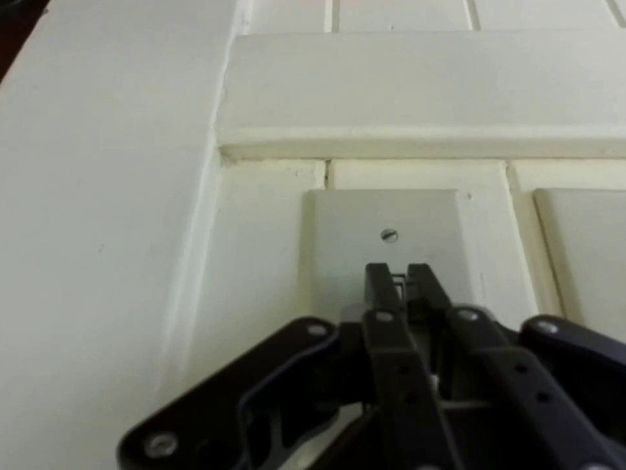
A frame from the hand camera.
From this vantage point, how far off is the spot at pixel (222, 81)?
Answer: 22.9 cm
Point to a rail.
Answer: (448, 85)
